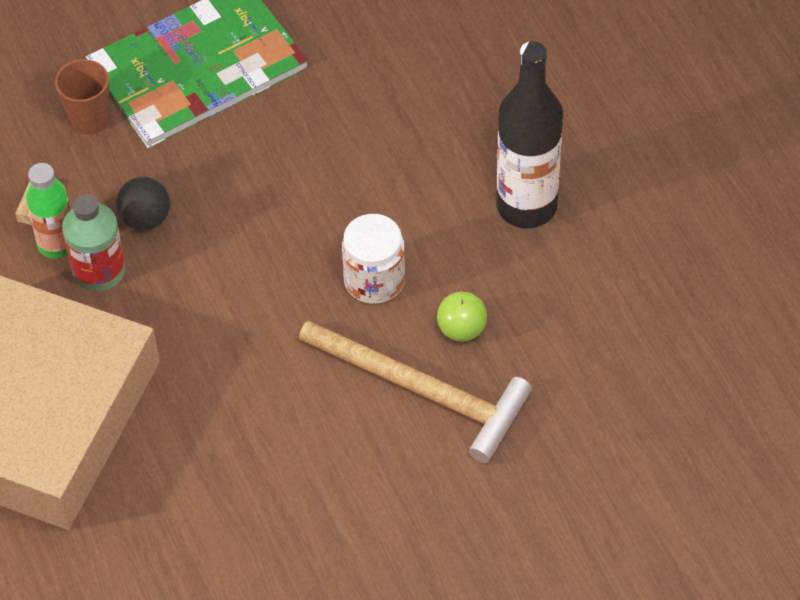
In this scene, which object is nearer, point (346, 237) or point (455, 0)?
point (346, 237)

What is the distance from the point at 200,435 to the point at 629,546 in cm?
51.9

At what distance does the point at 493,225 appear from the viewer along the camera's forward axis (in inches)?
123.45

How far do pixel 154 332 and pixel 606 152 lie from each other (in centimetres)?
61.6

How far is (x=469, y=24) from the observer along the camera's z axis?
3.31 m

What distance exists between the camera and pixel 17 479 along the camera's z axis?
2.86 m

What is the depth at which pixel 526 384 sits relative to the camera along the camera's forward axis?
2.98 meters

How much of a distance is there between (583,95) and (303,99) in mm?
359

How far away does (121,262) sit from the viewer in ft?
10.11

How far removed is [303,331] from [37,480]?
0.38 metres

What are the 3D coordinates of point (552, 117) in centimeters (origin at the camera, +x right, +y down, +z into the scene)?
(17.9, -21.4, 297.3)

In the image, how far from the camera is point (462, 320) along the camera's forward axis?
3001mm

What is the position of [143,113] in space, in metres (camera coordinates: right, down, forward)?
(-0.327, -0.237, 3.221)

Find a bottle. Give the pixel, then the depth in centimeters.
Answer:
[47, 210], 303.5 centimeters

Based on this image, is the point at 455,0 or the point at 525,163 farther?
the point at 455,0

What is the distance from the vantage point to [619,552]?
9.463 feet

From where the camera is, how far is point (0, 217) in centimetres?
315.5

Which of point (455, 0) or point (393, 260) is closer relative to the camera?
point (393, 260)
